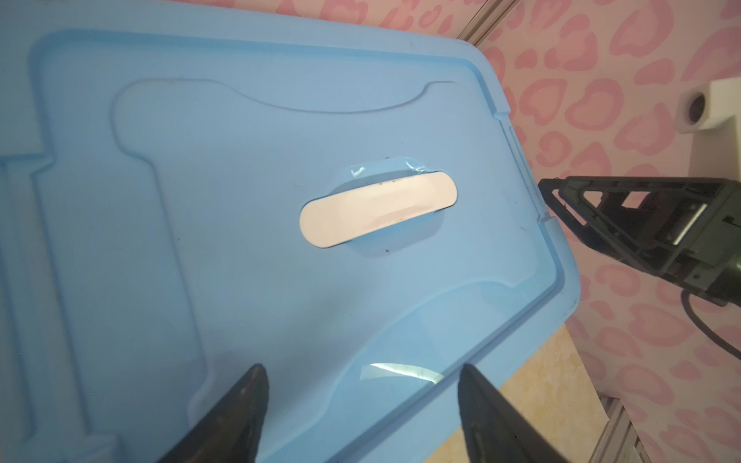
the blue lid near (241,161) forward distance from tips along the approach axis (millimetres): 64
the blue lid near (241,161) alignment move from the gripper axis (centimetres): 6 left, then 6 up
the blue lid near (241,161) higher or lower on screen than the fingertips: higher
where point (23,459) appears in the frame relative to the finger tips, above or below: below
